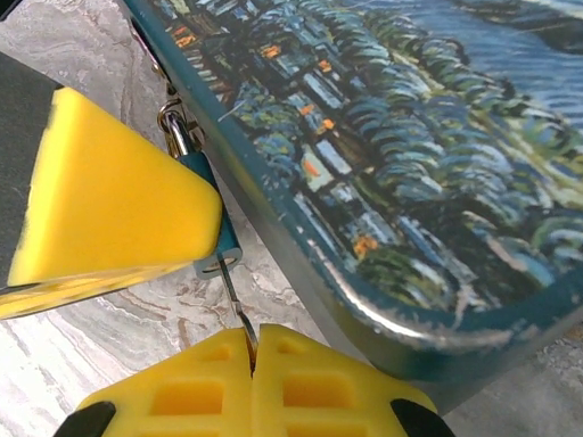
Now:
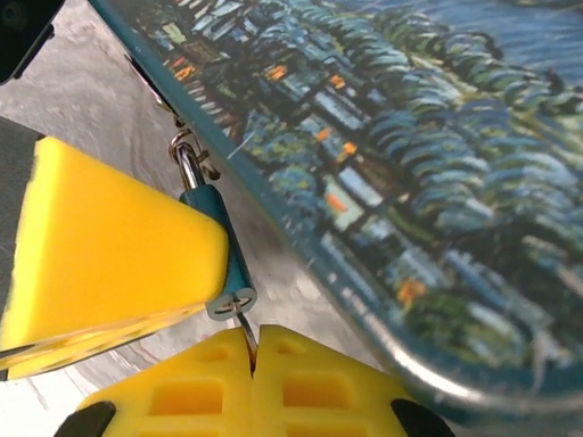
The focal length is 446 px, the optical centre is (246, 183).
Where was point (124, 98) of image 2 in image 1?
[115, 64]
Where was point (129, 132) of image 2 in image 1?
[119, 96]
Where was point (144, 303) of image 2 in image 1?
moved
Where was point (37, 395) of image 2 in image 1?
[17, 342]
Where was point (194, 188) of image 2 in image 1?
moved
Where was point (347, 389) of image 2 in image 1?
on the gripper
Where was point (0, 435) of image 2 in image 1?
out of view
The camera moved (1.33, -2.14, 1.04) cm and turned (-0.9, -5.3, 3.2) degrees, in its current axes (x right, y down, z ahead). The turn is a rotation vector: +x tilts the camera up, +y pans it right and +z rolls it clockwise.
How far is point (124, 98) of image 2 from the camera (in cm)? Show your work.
Match in image 1: (115, 64)
Lens distortion: small
With the camera's turn undone = (115, 64) rotated by (0.9, 5.3, -3.2) degrees = (152, 66)
Disparity in y = 66 - 98 = -32 px
Pixels from centre = 66 - 183 = -117 px
Depth = (focal length · move down - pixels from centre · move ahead) / disparity = (446 · (-2.14) - (-117) · 1.04) / (-32) = (-954.44 - (-121.68)) / (-32) = -832.76 / (-32) = 26.0 cm
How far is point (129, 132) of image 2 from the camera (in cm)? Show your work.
Match in image 1: (119, 96)
Lens distortion: small
With the camera's turn undone = (119, 96) rotated by (0.9, 5.3, -3.2) degrees = (158, 97)
Disparity in y = 97 - 132 = -35 px
Pixels from centre = 97 - 183 = -86 px
Depth = (focal length · move down - pixels from centre · move ahead) / disparity = (446 · (-2.14) - (-86) · 1.04) / (-35) = (-954.44 - (-89.44)) / (-35) = -865 / (-35) = 24.7 cm
